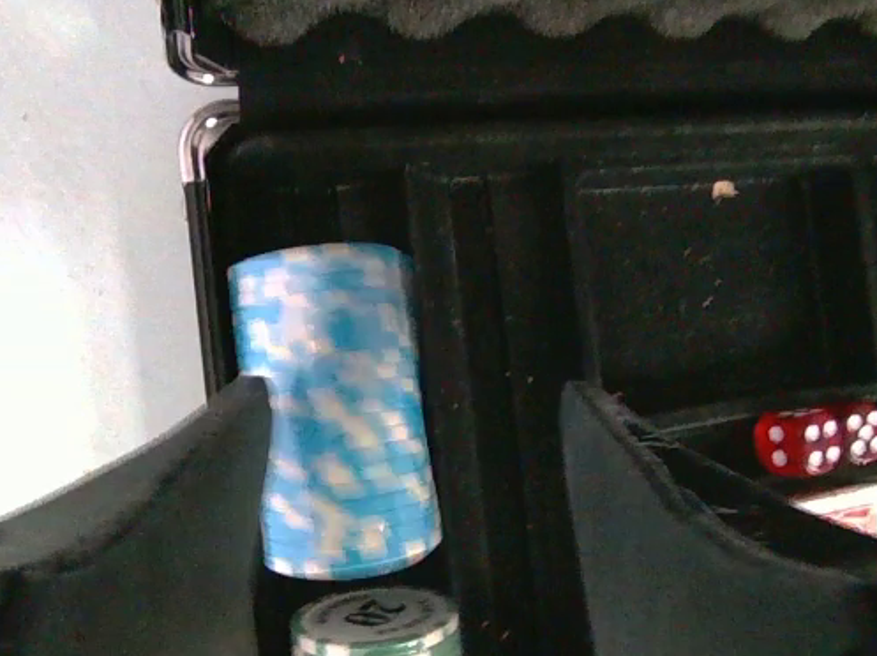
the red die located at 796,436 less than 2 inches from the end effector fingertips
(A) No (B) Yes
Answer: A
